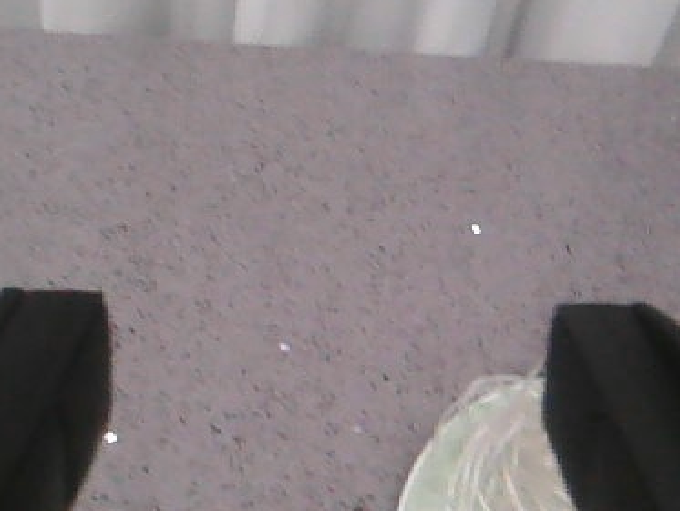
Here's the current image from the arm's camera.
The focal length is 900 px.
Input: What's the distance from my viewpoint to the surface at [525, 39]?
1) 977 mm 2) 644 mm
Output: 2)
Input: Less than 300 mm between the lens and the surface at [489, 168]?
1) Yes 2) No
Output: 2)
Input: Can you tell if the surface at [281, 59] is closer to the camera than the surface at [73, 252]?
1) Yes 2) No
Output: 2)
